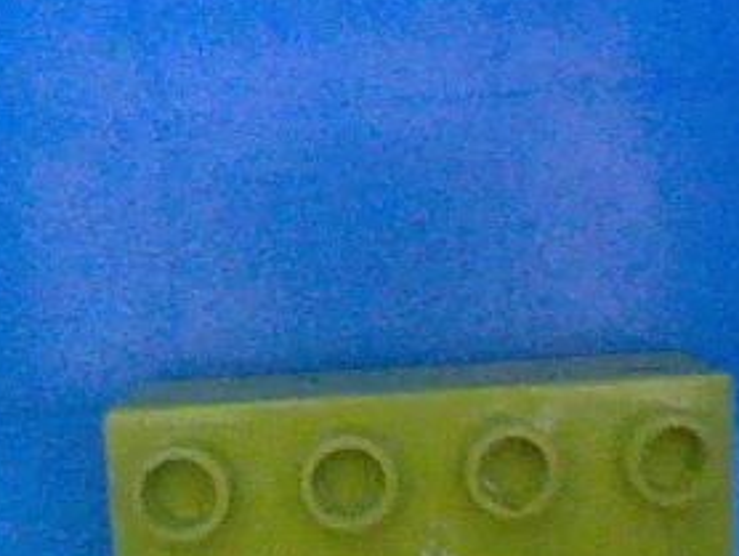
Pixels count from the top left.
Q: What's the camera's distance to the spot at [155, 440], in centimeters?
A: 10.4 centimeters
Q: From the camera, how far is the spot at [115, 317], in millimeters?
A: 123 millimeters
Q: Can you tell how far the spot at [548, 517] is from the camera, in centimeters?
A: 10.4 centimeters
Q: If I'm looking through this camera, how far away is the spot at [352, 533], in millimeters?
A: 104 millimeters
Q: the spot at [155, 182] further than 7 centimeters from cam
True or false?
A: true
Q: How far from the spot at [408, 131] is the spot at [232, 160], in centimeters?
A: 2.0 centimeters
